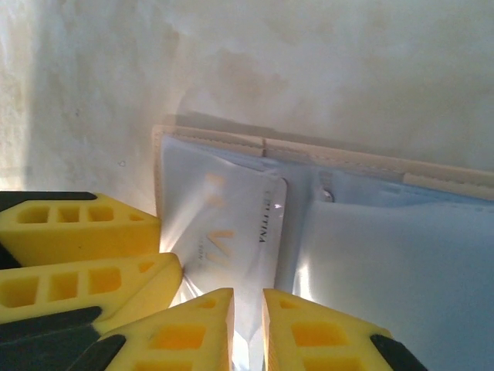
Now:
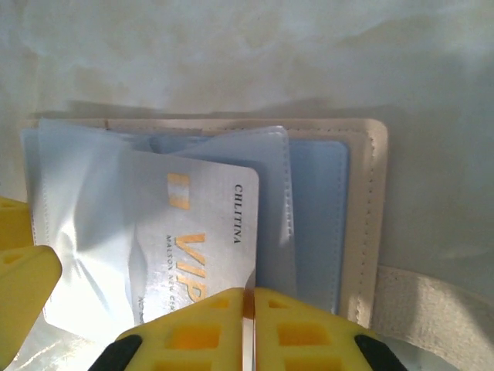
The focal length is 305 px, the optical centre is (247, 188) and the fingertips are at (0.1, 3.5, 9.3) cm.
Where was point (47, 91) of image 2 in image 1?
[185, 77]
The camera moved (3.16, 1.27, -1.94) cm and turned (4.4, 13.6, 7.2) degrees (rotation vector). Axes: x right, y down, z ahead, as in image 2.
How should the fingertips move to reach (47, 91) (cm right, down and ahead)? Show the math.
In image 1: (185, 77)
Lens distortion: small
Corrected for the turn = (185, 77) rotated by (-4.4, -13.6, -7.2) degrees = (94, 108)
Disparity in x = 94 - 47 = 47 px
Pixels from centre = 94 - 247 = -153 px
Depth = (focal length · move right - pixels from centre · move ahead) / disparity = (305 · 3.16 - (-153) · (-1.94)) / 47 = (963.8 - 296.82) / 47 = 666.98 / 47 = 14.2 cm
Right of the camera = (x - centre x) · depth / focal length = (47 - 247) · 14.2 / 305 = -9.3 cm
Down from the camera = (y - centre y) · depth / focal length = (91 - 188) · 14.2 / 305 = -4.5 cm
From the fingertips = (right, down, depth) - fingertips = (-9.3, -4.5, 14.2) - (0.1, 3.5, 9.3) = (-9.4, -8.0, 4.9) cm
Between the fingers? no
